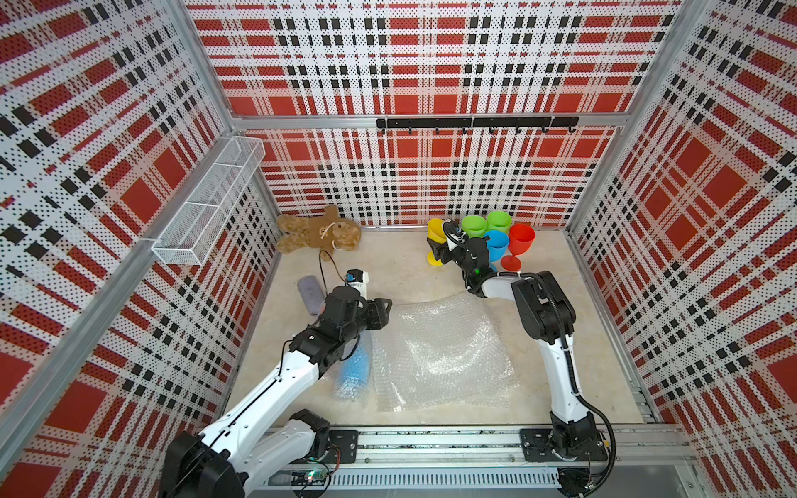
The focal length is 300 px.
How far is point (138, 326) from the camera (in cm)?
62.2
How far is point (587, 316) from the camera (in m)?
0.986
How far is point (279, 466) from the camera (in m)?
0.556
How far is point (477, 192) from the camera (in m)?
1.173
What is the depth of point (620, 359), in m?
0.915
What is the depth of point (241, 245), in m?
0.991
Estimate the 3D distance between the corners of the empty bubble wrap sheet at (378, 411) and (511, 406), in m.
0.356
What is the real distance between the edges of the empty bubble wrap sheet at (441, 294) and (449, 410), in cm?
34.5
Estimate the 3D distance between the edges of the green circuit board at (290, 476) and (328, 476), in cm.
10.9
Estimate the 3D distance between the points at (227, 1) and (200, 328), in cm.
80.0
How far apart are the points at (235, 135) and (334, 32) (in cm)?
41.5
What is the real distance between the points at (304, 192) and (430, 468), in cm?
97.1
